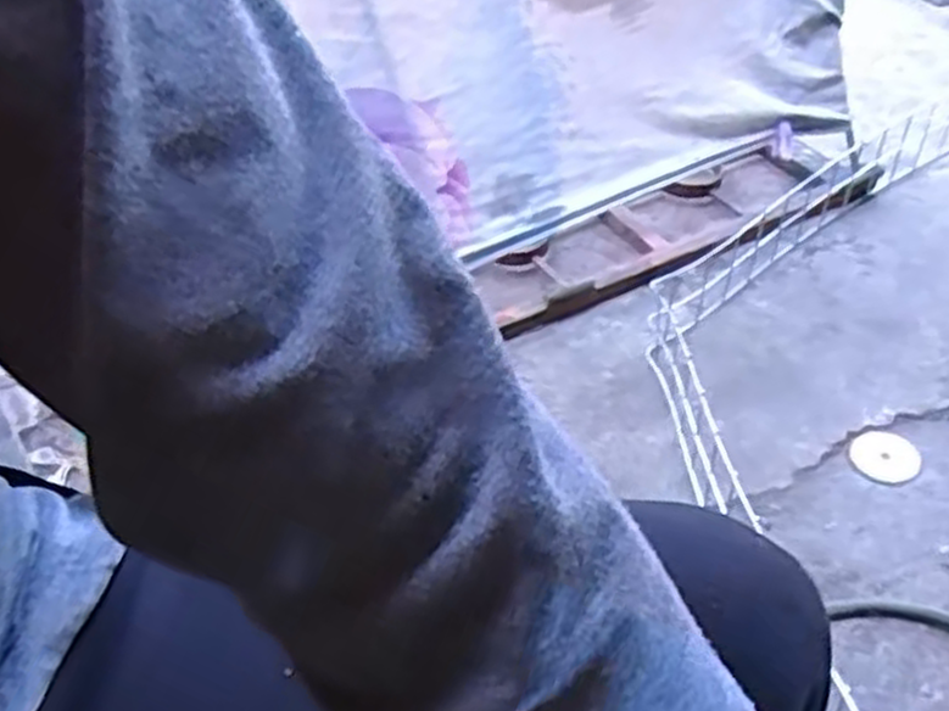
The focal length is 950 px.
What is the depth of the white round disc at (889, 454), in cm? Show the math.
Endpoints: (847, 458), (921, 458)
Physical size ≈ 8.1 cm
Size in the image = 921 − 847 = 74 px
Depth = focal length × physical size / size in the image = 950 × 8.1 / 74 = 104.0 cm
